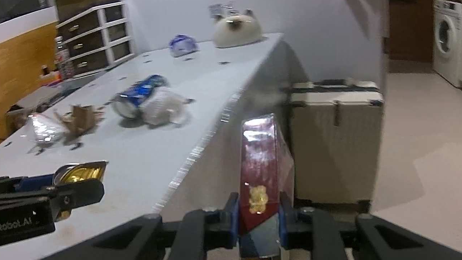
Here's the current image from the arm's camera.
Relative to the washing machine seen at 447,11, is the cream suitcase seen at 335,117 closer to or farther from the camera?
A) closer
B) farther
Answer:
A
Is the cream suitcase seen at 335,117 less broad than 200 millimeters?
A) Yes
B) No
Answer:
B
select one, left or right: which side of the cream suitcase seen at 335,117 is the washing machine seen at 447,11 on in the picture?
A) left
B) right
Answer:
B
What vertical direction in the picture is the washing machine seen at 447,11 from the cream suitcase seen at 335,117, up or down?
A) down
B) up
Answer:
B
